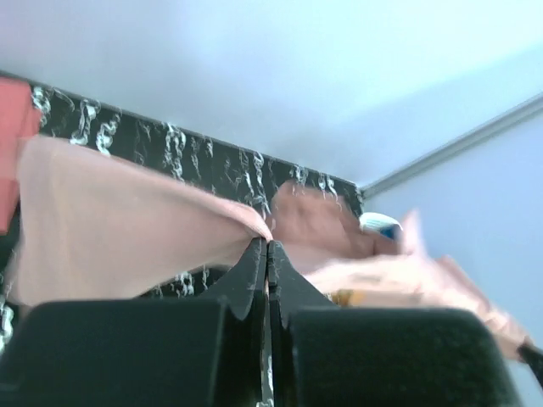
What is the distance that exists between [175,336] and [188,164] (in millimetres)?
679

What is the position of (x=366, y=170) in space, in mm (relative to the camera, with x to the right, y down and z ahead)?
(275, -108, 976)

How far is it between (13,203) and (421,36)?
2.252 feet

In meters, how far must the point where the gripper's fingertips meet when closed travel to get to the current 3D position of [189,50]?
0.488

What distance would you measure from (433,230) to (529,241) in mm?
220

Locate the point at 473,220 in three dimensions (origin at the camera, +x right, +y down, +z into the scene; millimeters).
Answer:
(505, 34, 823)

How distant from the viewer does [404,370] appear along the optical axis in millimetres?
30

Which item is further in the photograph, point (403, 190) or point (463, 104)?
point (403, 190)

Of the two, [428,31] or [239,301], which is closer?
[239,301]

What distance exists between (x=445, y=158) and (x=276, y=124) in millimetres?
493

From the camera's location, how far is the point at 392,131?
2.646ft

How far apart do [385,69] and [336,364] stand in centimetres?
67.8

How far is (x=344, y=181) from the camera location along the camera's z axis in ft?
3.331

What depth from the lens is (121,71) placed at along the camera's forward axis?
555mm

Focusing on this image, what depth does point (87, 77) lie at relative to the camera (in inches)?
22.03

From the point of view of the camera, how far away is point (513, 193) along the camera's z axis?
764 millimetres

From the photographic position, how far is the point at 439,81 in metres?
0.659

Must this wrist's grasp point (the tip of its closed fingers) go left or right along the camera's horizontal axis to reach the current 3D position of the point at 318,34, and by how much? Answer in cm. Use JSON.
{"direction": "right", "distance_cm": 7.6}

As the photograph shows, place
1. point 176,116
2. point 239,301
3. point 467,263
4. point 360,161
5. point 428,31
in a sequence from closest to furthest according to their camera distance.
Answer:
point 239,301
point 428,31
point 176,116
point 467,263
point 360,161

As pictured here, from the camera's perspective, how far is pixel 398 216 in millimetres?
994

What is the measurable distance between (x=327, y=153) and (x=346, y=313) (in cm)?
85.8

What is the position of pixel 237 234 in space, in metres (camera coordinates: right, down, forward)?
(-0.017, 0.013, 0.159)

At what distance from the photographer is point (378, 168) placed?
972mm

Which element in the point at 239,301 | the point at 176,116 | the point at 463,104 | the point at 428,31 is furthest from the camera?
the point at 463,104

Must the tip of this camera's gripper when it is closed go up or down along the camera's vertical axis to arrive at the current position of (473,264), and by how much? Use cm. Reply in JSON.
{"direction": "down", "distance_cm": 12.3}

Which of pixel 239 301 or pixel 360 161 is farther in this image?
pixel 360 161

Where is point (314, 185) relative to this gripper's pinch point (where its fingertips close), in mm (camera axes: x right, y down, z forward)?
(116, -78, 762)
